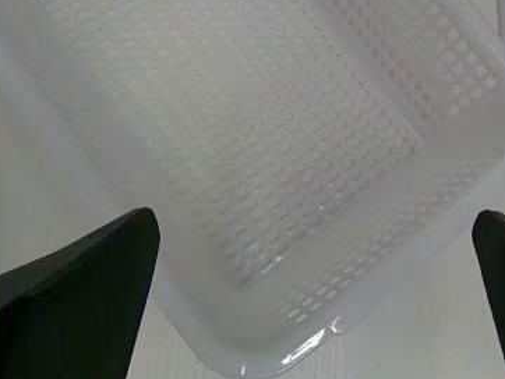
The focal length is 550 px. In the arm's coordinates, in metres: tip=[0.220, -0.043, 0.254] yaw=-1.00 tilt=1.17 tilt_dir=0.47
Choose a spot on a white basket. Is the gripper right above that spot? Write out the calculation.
White basket: at (200, 4)
Going straight down, the gripper lands at: (243, 280)
Offset right in the picture ≈ -0.044 m
Offset up in the picture ≈ 0.210 m
Picture right, in the arm's axes = (cos(yaw), sin(yaw)) = (cos(-1.00), sin(-1.00)) = (0.540, -0.841)
Picture up, in the arm's axes = (-sin(yaw), cos(yaw)) = (0.841, 0.540)
Move = offset right * picture right + offset up * picture up = -0.044 * (0.540, -0.841) + 0.210 * (0.841, 0.540) = (0.153, 0.150) m
Goal = tip + move = (0.220, -0.043) + (0.153, 0.150) = (0.373, 0.107) m
Distance to move = sqrt(0.153^2 + 0.150^2) = 0.214 m
Lined up (within 0.02 m)? 0.214 >= 0.02, so no
